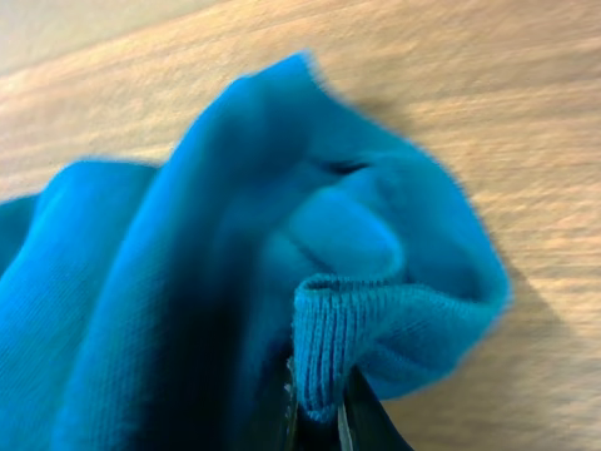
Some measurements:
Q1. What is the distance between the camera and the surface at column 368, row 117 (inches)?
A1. 6.0 in

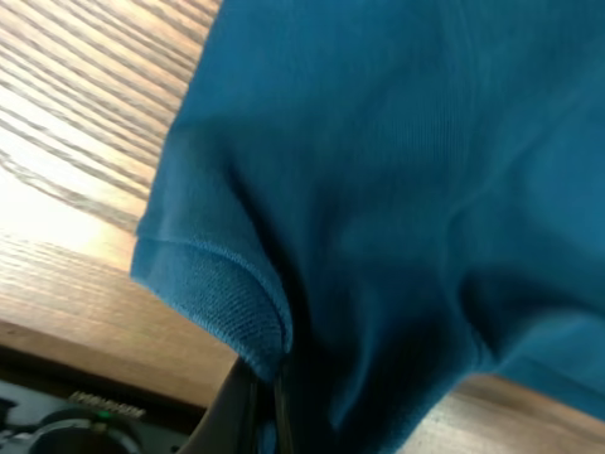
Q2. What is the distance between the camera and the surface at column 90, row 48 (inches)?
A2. 6.9 in

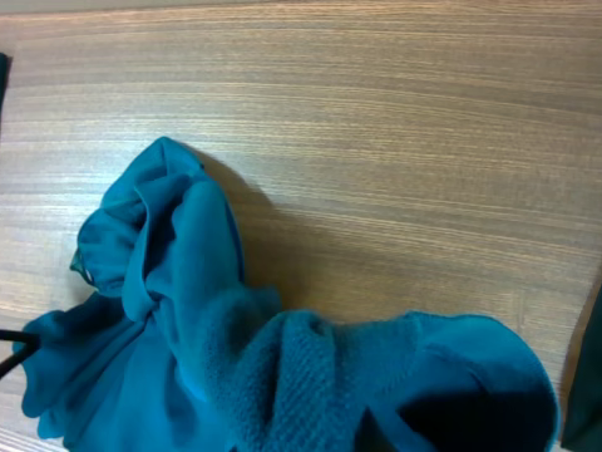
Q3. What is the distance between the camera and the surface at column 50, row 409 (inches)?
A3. 16.0 in

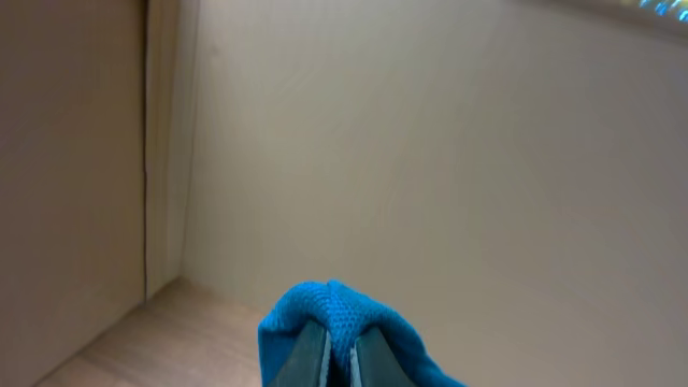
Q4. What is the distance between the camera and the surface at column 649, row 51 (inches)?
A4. 16.9 in

